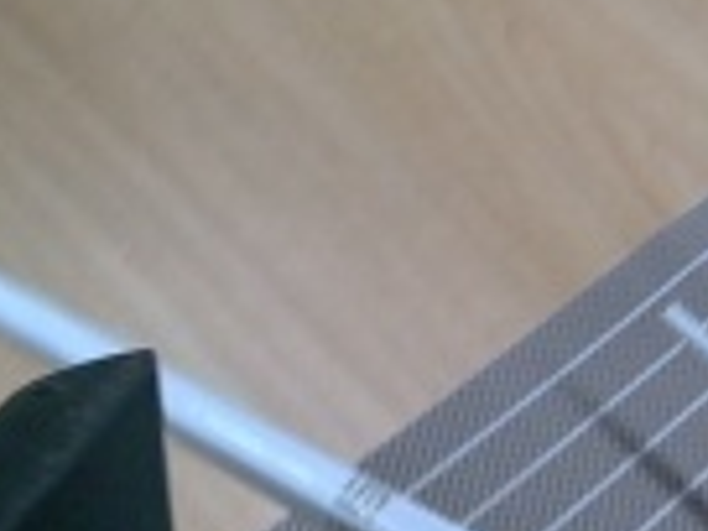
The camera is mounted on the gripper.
the spot at (694,283) distance from viewpoint = 26.4 centimeters
sensor-to-spot at (377,75) distance = 30.4 centimeters
the spot at (247,262) z distance from camera = 27.1 centimeters
the spot at (96,85) camera depth = 30.4 centimeters
the spot at (632,163) distance from the spot at (377,75) = 7.1 centimeters
